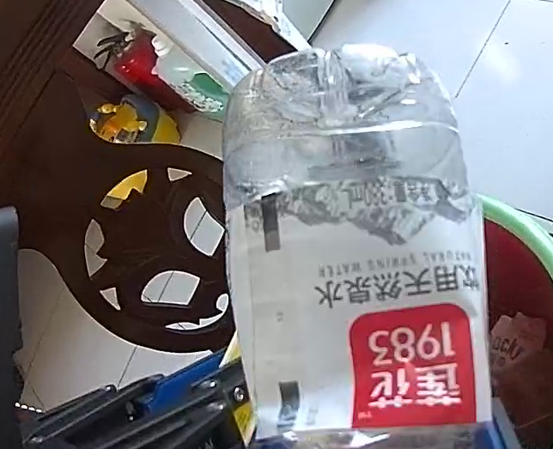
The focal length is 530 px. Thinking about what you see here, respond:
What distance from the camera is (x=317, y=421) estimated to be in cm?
9.5

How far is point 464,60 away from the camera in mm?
1219

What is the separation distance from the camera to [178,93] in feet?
5.479

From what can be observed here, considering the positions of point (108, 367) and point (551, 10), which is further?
point (108, 367)

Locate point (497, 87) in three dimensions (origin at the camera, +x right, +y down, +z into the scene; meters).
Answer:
(0.498, -0.329, 1.125)

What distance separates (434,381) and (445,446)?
0.013 metres

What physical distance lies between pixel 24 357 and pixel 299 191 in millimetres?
2222

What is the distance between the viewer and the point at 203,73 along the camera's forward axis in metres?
1.529

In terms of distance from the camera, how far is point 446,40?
128.0 centimetres

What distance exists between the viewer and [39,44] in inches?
12.92

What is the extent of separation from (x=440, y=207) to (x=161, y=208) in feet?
1.107

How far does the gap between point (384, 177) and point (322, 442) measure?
0.052 meters

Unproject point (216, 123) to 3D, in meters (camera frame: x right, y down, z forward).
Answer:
(-0.202, -0.333, 1.721)

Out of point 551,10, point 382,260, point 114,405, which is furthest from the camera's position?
point 551,10

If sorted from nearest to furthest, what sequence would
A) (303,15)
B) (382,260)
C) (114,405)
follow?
1. (382,260)
2. (114,405)
3. (303,15)

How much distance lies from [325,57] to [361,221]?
0.040 m

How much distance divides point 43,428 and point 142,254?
235 millimetres

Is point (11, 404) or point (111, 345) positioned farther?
point (111, 345)

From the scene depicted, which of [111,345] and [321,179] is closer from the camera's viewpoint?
[321,179]

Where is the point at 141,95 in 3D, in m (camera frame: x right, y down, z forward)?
(-0.475, -0.443, 1.750)

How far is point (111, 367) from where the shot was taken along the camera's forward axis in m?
1.568

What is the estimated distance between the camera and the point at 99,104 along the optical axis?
184.3cm

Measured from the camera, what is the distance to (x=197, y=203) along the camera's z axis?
1.519 feet
